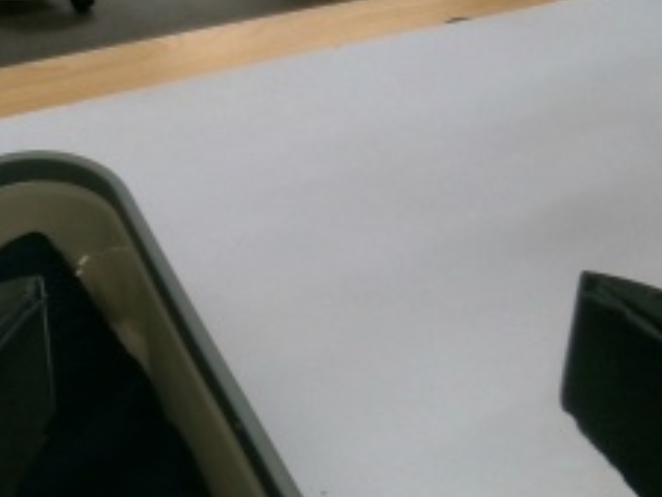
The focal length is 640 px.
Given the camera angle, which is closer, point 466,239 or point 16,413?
point 16,413

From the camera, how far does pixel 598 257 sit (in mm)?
361

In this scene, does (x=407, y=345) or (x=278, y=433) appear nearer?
(x=278, y=433)

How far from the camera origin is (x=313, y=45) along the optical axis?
52.1 cm

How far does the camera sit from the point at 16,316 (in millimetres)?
80

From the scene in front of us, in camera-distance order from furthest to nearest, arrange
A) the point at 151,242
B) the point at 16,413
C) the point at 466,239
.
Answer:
the point at 466,239
the point at 151,242
the point at 16,413

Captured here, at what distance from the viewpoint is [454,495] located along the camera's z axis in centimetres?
25.2

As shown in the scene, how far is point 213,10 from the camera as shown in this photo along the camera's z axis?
69.57 inches

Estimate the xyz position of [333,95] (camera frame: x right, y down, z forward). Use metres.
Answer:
(0.000, -0.103, 0.439)

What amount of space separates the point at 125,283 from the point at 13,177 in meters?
0.063

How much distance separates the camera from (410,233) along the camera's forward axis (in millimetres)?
353

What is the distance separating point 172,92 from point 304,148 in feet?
0.333

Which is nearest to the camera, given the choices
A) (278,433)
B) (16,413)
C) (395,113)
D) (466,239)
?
(16,413)

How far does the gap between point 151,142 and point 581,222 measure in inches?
9.91

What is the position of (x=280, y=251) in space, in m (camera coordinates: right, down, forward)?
(-0.027, 0.002, 0.329)

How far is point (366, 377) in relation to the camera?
284 millimetres

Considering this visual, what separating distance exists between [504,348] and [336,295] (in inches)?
3.17

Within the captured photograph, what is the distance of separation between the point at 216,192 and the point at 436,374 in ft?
0.510

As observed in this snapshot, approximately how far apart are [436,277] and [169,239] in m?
0.138

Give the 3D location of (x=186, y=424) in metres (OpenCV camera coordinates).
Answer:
(-0.049, 0.060, 0.210)

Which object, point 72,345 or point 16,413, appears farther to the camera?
point 72,345

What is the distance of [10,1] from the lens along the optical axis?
5.465 feet

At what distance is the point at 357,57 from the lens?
0.477m
